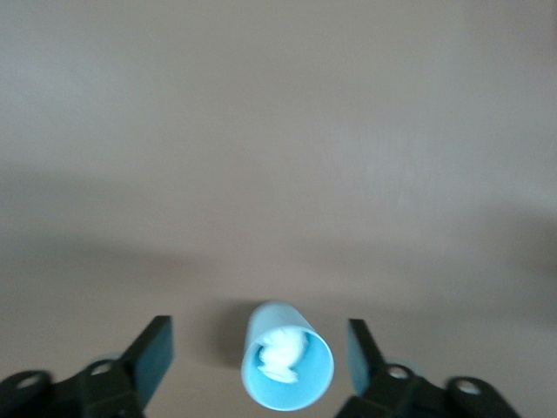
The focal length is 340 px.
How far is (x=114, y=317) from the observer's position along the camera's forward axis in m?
0.332

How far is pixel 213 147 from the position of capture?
0.327m

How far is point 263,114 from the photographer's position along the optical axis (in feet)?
1.085

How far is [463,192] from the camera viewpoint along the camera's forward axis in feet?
1.219

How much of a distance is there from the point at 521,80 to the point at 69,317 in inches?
20.94

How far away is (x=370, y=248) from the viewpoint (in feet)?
1.190

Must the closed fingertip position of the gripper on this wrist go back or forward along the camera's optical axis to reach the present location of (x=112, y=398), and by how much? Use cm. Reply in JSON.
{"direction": "back", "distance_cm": 7.4}

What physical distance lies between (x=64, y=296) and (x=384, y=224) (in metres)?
0.329

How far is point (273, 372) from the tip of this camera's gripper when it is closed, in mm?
172

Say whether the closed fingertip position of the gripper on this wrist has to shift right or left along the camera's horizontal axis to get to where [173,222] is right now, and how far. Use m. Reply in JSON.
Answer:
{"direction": "left", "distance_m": 0.095}

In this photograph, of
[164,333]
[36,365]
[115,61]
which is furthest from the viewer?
[36,365]

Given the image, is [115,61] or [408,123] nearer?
[115,61]

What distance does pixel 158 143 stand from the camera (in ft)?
1.049

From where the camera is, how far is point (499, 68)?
36.0 cm

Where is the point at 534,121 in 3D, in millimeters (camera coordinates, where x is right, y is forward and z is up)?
(283, 374, 102)

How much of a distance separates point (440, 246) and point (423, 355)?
0.425ft

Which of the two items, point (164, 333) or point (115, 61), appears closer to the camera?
point (164, 333)

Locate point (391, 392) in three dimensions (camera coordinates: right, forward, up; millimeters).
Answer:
(33, 100, -54)

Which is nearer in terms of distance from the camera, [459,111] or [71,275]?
[71,275]

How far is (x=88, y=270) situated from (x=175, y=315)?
0.094 metres

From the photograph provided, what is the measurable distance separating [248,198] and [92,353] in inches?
8.61

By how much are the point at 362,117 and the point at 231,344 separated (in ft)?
0.892

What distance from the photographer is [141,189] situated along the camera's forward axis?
12.68 inches

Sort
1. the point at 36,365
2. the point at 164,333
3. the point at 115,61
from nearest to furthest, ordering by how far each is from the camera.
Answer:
the point at 164,333, the point at 115,61, the point at 36,365

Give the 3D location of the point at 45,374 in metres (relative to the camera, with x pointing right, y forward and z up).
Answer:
(-0.074, 0.106, -0.051)

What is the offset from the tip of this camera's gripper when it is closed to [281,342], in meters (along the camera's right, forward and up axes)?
(0.011, 0.152, -0.060)

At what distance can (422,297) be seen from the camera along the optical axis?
37.9 cm
